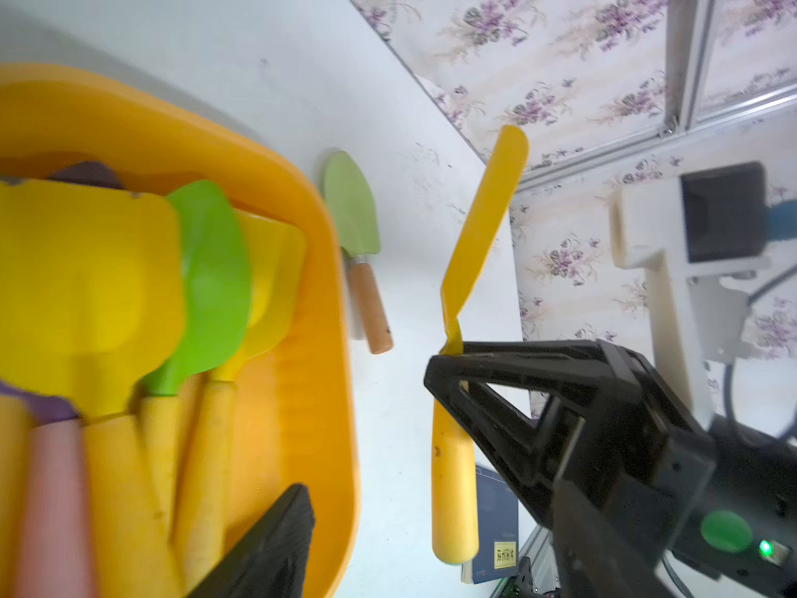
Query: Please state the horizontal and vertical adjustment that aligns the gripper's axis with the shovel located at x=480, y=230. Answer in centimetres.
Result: 1.6 centimetres to the right, 4.9 centimetres up.
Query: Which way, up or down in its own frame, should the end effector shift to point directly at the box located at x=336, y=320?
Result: Down.
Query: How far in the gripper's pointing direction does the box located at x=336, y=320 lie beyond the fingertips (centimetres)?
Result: Around 14.2 centimetres.
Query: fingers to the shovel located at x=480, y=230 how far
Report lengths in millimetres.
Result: Around 93 millimetres.
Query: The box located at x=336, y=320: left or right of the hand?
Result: Left.
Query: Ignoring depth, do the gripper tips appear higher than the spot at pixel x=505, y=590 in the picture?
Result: Yes.
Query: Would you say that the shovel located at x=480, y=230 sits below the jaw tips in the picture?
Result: No.
